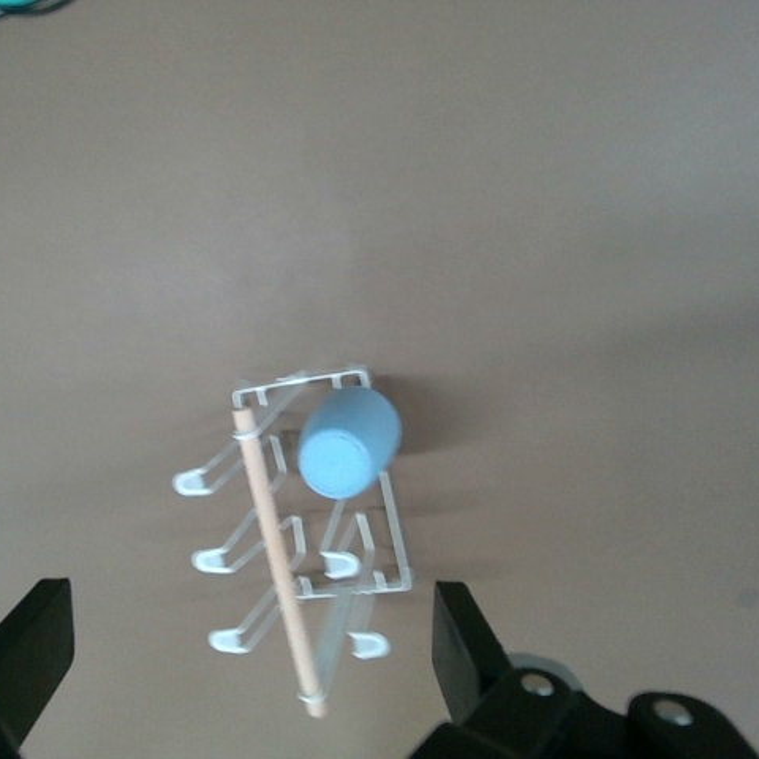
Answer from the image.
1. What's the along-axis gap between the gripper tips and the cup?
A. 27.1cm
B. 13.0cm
A
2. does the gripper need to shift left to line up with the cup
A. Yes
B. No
B
